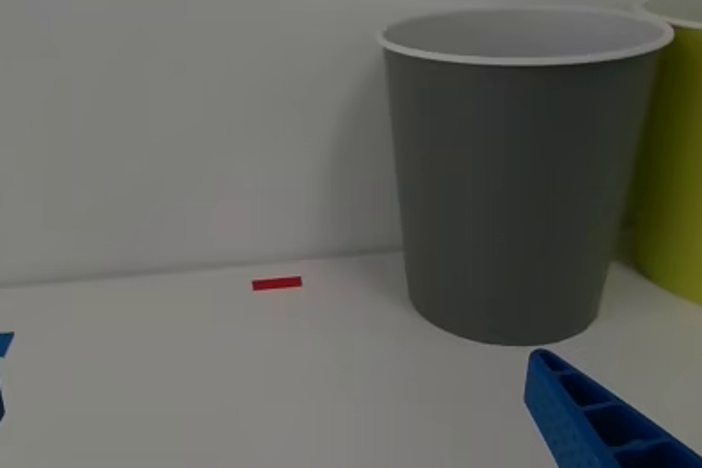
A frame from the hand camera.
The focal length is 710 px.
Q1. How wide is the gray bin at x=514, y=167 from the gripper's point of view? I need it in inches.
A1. ~7 in

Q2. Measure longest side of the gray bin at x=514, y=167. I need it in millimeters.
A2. ~283 mm

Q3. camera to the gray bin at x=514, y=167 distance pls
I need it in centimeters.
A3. ~48 cm

